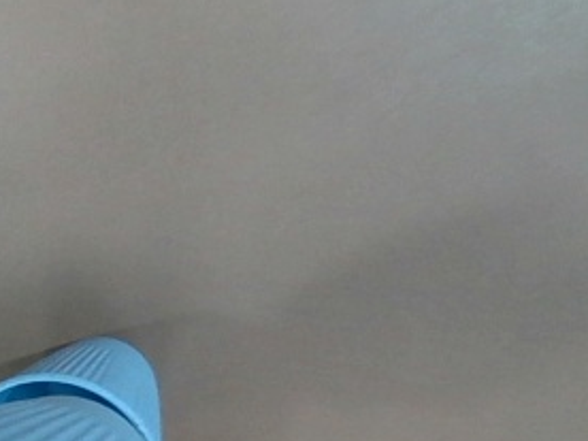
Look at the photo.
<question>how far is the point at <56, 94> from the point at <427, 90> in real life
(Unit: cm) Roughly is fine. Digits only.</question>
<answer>17</answer>
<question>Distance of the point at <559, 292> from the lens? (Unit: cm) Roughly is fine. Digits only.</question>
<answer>40</answer>
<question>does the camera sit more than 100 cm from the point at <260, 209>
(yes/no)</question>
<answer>no</answer>
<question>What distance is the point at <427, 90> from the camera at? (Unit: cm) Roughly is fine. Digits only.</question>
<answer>38</answer>
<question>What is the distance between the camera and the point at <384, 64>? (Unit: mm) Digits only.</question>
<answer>381</answer>
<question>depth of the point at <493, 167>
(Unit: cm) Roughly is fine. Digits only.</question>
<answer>39</answer>
